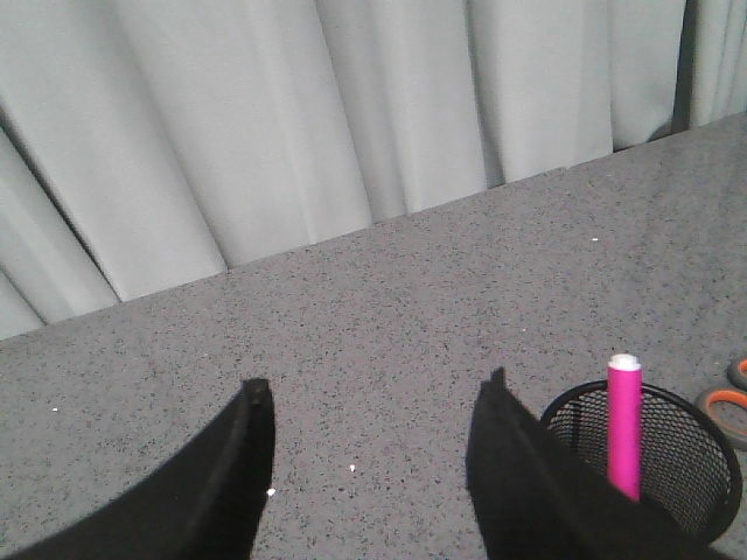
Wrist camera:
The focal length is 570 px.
(1) In order to align with the scissors, should the arm translate left or right?
Solution: right
(2) How far is the scissors beyond where the jaws currently end, along the gripper axis?
Solution: 23.0 cm
